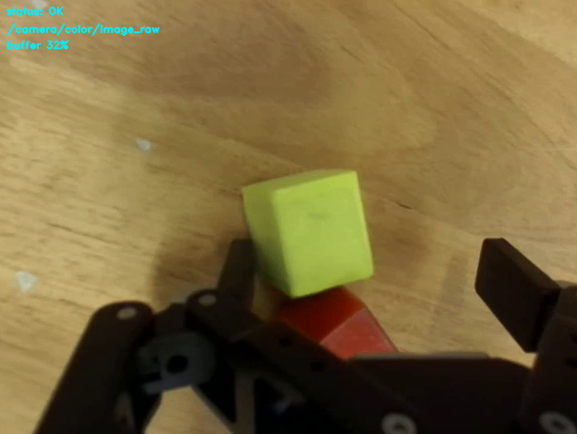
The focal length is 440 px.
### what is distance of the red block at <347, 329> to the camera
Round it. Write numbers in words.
Fourteen centimetres

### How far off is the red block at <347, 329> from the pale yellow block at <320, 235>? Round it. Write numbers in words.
Three centimetres

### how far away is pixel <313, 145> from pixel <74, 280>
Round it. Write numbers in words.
Nine centimetres

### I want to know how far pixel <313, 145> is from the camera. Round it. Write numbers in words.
Sixteen centimetres

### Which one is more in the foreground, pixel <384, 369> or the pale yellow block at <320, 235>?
Pixel <384, 369>

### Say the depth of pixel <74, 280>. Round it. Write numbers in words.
Fifteen centimetres

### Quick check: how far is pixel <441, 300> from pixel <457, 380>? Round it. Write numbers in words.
Nine centimetres

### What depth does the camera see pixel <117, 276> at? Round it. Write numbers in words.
Fifteen centimetres

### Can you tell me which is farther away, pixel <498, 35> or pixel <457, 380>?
Pixel <498, 35>

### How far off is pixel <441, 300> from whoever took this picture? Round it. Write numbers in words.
Eighteen centimetres

